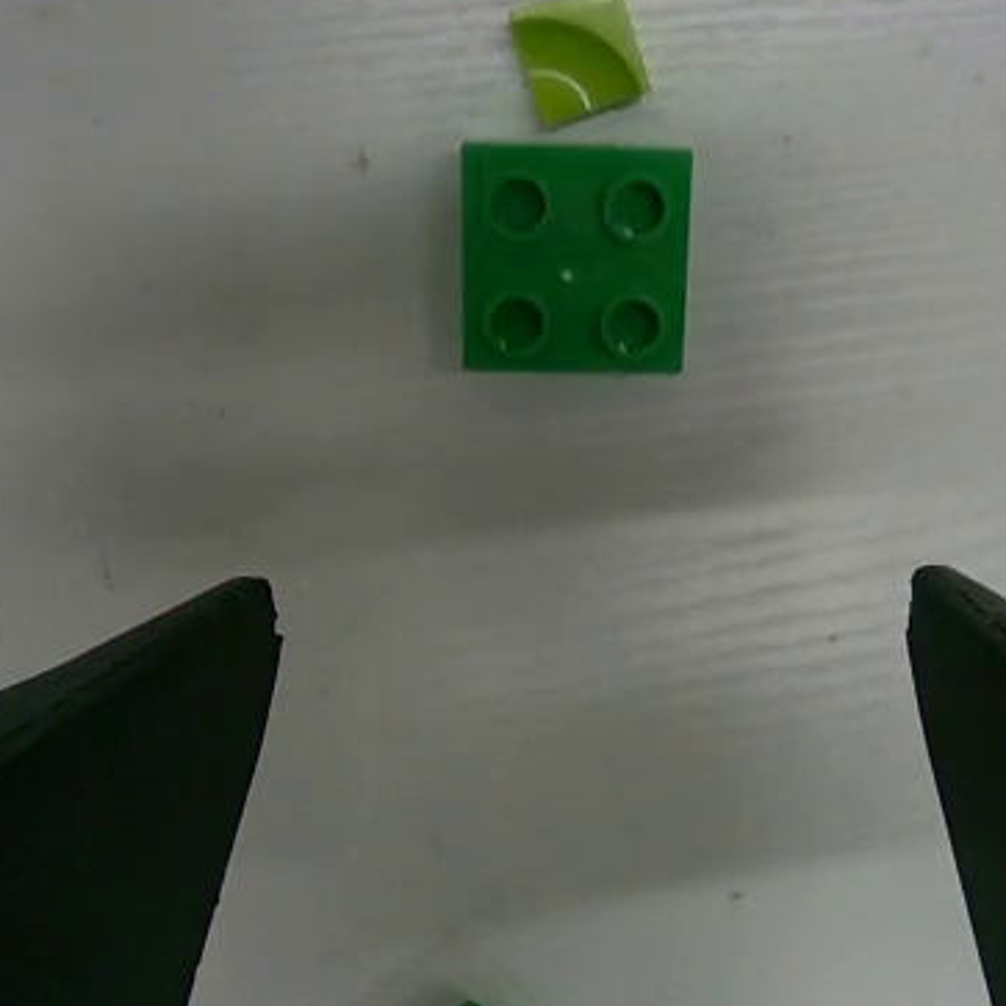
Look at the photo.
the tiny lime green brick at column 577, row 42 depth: 15.1 cm
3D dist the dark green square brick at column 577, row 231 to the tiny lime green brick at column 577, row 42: 2.7 cm
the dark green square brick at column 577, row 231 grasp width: 3.0 cm
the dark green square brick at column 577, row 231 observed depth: 14.9 cm
